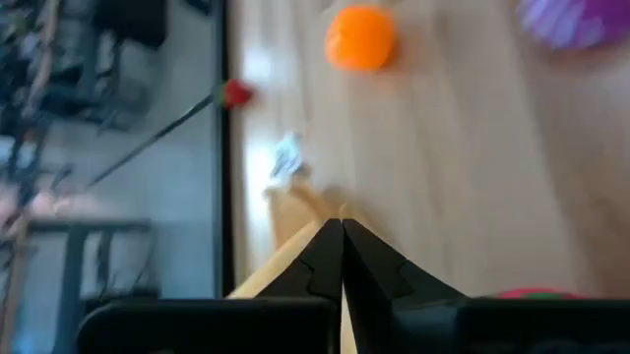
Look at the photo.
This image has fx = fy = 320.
- Imagine wiping the image blank with a sideways stroke beginning at the right border. Does the magenta striped ball vanish ahead of the centre point?
- Yes
- Suppose the magenta striped ball was accidentally set down in the orange toy fruit at [361, 30]'s spot. To return it, should it go right or left in this view?
- Right
- Suppose each object is pasted where the other one was. Is the red fruit at [237, 92] now to the left or right of the orange toy fruit at [361, 30]?
- Right
- With view-space z negative in front of the camera, would the orange toy fruit at [361, 30] or the magenta striped ball have a z of greater magnitude? Answer the orange toy fruit at [361, 30] or the magenta striped ball.
- The orange toy fruit
